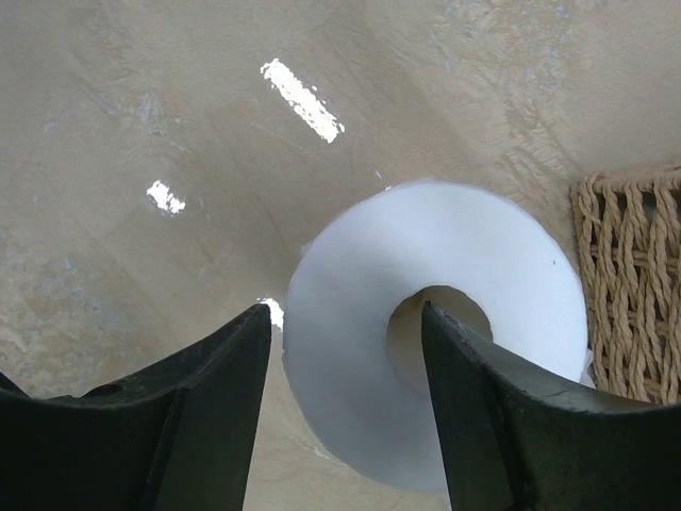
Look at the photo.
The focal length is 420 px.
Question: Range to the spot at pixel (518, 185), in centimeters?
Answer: about 25.2 cm

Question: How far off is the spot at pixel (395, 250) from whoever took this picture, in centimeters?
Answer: about 13.8 cm

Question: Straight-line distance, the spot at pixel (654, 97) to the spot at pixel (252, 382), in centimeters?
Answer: about 28.3 cm

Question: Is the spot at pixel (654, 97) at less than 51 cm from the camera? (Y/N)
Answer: Y

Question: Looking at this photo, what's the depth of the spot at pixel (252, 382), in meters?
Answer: about 0.121 m

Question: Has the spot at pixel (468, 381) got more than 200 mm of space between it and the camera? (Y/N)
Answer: N

